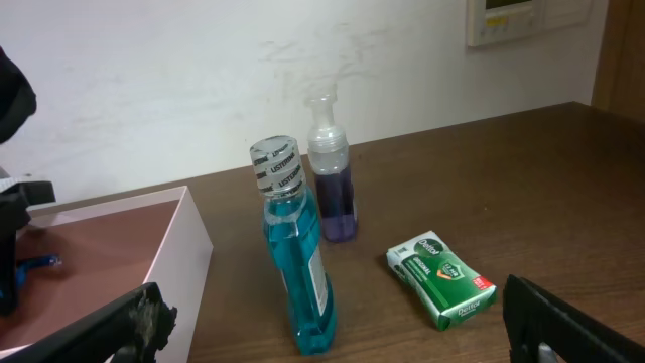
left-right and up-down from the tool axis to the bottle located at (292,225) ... left 0.7 inches, down 1.7 inches
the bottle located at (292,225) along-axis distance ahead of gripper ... 4.3 inches
